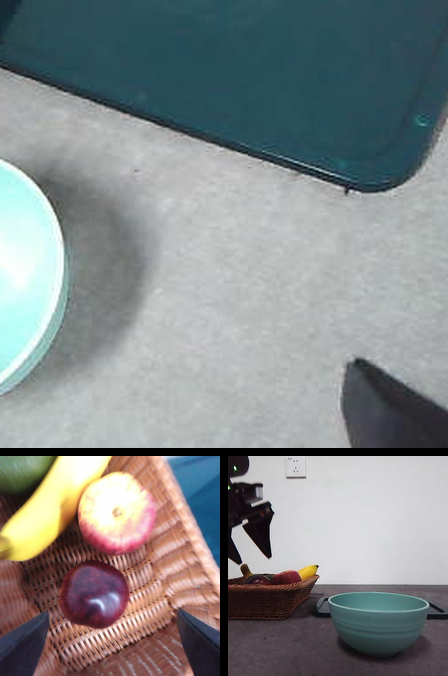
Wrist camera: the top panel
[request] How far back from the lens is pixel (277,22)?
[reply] 423 mm.
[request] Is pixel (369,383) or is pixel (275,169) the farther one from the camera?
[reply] Pixel (275,169).
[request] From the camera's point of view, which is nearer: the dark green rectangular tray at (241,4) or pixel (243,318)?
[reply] Pixel (243,318).
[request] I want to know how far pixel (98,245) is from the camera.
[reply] 392 mm.
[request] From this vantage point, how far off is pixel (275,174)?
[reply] 393 mm.
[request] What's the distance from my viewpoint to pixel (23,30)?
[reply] 443 mm.
